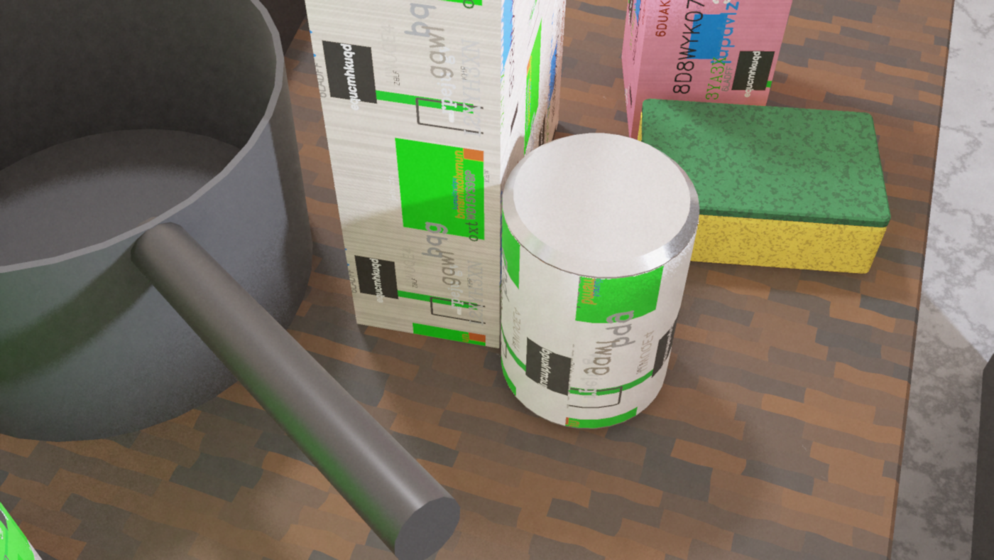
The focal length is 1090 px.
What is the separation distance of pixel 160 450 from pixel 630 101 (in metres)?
0.297

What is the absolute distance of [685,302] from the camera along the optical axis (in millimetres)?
514

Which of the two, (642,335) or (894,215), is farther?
(894,215)

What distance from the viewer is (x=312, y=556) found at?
0.432 metres

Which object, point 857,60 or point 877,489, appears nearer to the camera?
point 877,489

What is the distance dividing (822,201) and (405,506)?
0.293 meters

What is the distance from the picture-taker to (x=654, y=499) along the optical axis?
1.471ft

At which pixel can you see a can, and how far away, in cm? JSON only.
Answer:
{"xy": [593, 276], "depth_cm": 38.7}

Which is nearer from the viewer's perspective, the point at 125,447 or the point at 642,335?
the point at 642,335

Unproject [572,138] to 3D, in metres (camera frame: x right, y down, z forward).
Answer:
(0.030, -0.055, 0.425)

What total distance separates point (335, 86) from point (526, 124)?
98 millimetres

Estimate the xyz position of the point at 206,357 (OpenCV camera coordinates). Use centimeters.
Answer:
(-12.2, 3.2, 45.7)

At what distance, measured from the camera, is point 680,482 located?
0.453 metres

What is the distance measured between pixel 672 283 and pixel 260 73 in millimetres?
224

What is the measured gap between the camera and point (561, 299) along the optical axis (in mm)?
401

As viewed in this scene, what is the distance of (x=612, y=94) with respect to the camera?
0.607 meters

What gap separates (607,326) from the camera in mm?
409

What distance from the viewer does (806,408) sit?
18.77 inches
